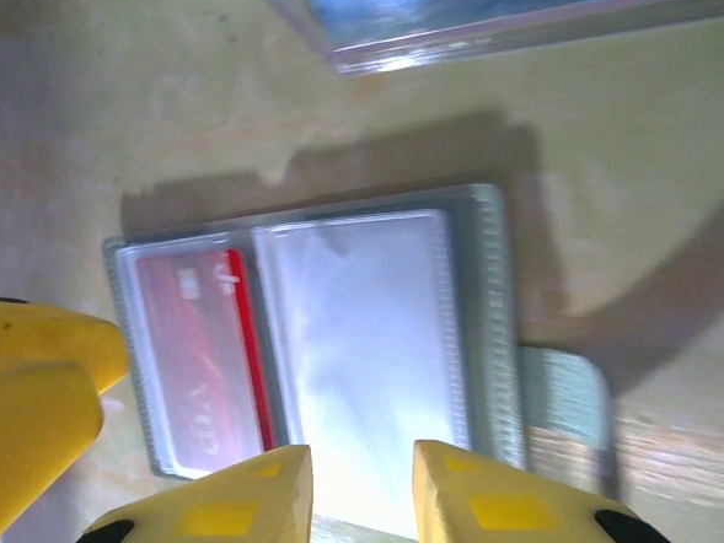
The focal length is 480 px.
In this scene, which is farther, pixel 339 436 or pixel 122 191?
pixel 122 191

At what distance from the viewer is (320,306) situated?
0.140 m

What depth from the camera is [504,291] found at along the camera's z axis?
115mm

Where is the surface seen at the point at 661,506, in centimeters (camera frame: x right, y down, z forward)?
(7.1, 5.6, 11.3)

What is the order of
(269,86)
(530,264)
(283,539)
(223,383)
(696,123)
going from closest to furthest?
(283,539) → (696,123) → (530,264) → (269,86) → (223,383)

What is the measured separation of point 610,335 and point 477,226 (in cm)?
4.0

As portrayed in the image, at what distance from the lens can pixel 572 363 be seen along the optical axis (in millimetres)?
113

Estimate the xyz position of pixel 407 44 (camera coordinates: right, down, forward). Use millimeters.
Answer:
(11, -56, 119)

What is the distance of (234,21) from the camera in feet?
0.478

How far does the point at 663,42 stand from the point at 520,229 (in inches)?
1.82

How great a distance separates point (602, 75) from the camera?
0.335 ft

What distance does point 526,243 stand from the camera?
116 millimetres

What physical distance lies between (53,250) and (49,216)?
0.052 feet

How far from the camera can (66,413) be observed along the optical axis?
83 mm

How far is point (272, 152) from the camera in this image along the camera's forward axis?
148 mm

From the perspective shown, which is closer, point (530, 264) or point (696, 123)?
point (696, 123)

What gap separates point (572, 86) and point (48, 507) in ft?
1.156

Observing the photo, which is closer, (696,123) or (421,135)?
(696,123)

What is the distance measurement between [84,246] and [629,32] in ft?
0.700

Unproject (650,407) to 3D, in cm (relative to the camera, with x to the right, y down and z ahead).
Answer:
(6.7, 3.1, 11.0)

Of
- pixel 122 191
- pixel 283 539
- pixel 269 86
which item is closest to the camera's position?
pixel 283 539

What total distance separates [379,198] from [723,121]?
77mm

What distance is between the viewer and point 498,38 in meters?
0.110
